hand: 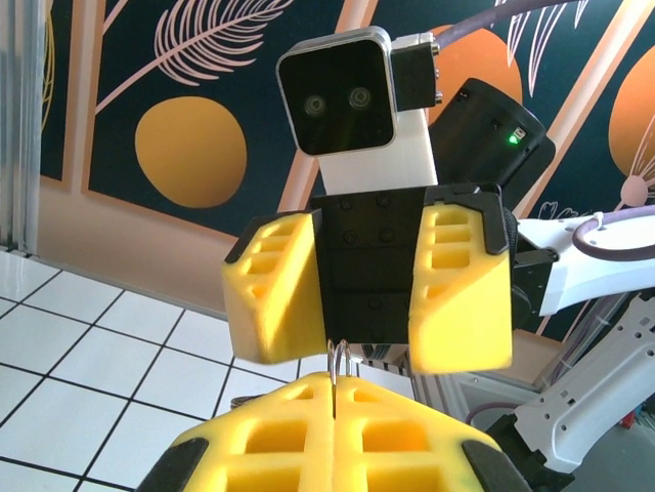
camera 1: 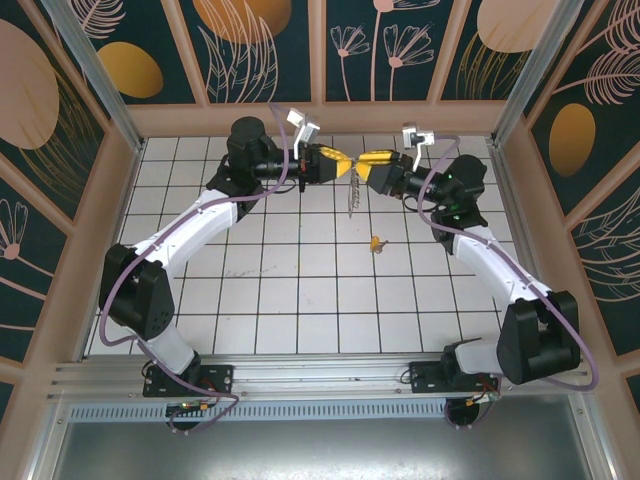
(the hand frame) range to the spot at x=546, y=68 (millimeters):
572
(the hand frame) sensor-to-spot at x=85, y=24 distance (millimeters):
561
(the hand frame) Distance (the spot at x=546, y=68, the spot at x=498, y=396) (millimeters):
560
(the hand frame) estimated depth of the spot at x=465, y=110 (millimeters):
228
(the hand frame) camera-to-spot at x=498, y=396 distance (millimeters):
748
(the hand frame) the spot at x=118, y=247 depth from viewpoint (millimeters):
709
